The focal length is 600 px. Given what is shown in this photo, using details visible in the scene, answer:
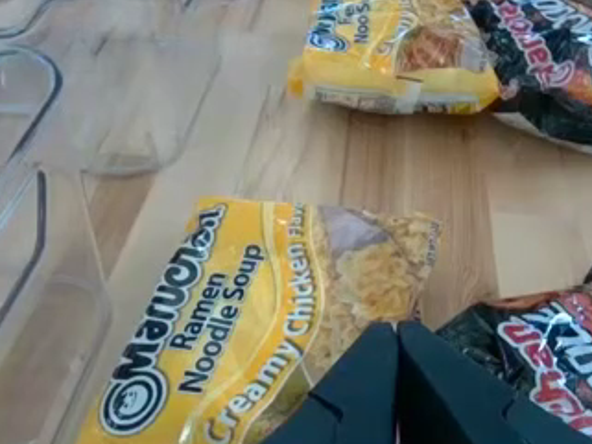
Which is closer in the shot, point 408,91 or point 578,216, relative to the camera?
point 578,216

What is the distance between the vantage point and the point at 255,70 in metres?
0.399

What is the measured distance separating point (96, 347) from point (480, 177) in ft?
0.678

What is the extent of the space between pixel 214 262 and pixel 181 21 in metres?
0.144

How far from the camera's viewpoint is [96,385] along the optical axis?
233 millimetres

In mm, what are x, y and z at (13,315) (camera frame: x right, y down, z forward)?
(-82, 28, 179)

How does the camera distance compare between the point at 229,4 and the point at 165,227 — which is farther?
the point at 229,4

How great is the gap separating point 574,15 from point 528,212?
0.134m

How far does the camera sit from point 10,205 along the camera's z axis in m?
0.166

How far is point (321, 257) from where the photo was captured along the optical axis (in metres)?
0.234

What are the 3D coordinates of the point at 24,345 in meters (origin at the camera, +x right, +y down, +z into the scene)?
(-0.110, 0.051, 0.248)

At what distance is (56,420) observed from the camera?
8.76 inches

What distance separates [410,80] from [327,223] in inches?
4.68

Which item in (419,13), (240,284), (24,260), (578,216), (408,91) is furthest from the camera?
(419,13)

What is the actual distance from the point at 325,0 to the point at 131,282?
229 millimetres

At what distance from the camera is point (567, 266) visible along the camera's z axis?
26.9 cm

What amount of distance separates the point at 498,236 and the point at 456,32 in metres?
0.125

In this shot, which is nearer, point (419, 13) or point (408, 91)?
point (408, 91)

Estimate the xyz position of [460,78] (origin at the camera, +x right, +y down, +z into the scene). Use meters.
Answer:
(0.089, -0.077, 0.319)

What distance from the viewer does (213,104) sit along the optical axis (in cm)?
37.4

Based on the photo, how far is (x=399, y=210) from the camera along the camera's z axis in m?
0.300

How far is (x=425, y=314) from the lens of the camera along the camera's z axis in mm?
252

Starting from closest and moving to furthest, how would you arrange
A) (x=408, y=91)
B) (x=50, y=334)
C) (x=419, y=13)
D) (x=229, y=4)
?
(x=50, y=334), (x=408, y=91), (x=419, y=13), (x=229, y=4)
